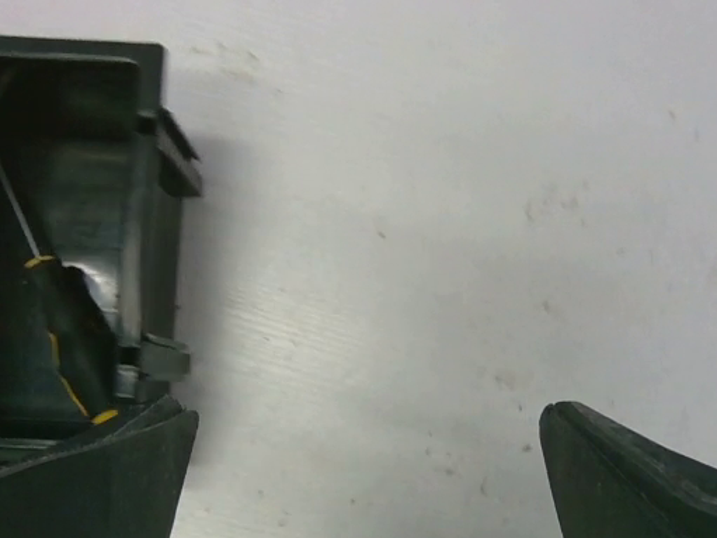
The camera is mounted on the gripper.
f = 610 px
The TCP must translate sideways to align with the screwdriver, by 0.135m to the left.
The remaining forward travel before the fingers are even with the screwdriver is 0.101m.
